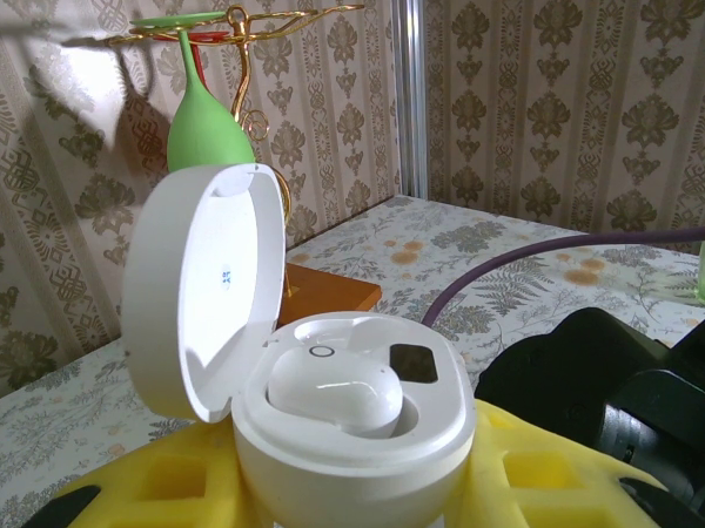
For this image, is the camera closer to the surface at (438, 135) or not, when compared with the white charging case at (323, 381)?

no

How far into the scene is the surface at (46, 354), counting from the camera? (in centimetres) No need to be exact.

53 centimetres

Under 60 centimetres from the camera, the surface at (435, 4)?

no

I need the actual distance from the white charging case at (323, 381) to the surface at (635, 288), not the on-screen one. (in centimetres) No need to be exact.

59 centimetres

